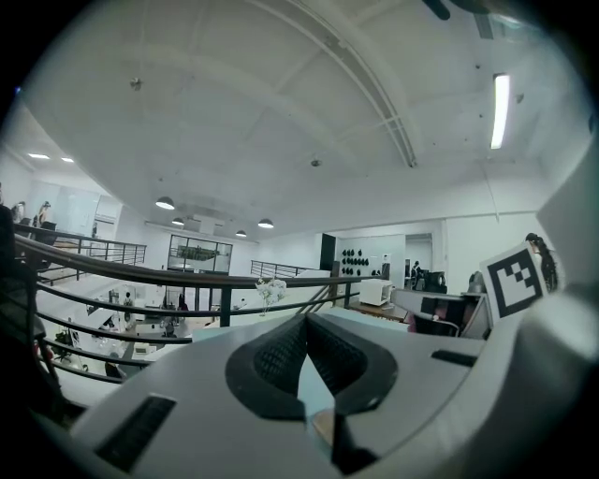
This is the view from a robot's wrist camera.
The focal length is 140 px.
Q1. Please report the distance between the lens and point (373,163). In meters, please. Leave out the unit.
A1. 2.763

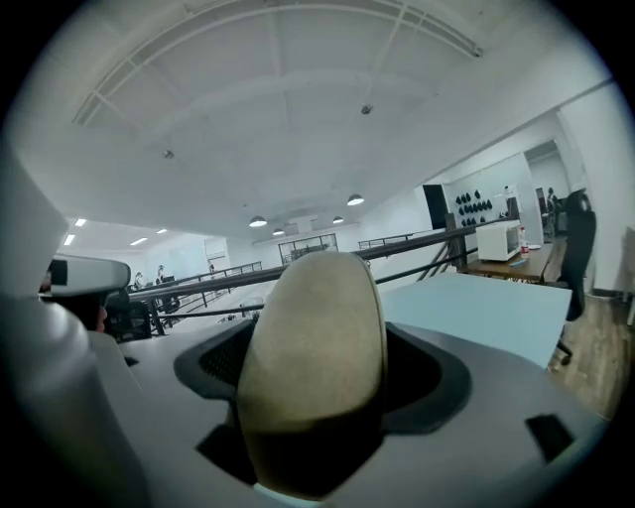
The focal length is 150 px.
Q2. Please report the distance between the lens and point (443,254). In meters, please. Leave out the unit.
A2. 2.596

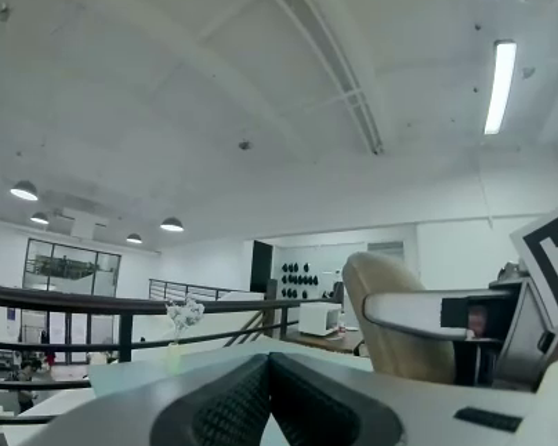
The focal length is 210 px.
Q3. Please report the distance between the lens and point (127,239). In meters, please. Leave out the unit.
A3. 5.429

